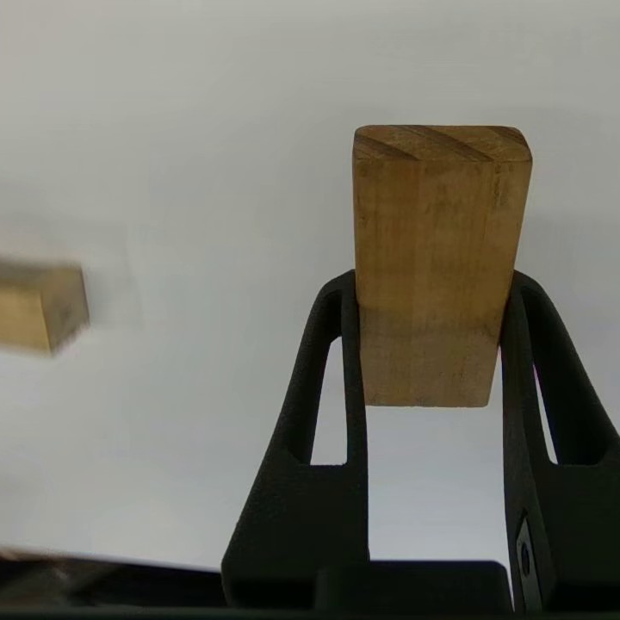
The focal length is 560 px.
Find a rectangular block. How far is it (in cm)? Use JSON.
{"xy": [441, 175], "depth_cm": 11.0}
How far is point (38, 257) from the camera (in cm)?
25.9
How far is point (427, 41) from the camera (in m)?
0.209
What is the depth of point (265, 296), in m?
0.261
